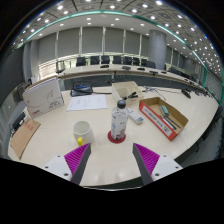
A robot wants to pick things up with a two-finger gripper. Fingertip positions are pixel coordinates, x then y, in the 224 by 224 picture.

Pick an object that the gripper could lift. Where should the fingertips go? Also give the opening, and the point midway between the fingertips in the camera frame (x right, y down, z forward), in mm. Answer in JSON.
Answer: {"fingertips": [[109, 107], [132, 109]], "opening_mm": 87, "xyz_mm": [31, -10, 319]}

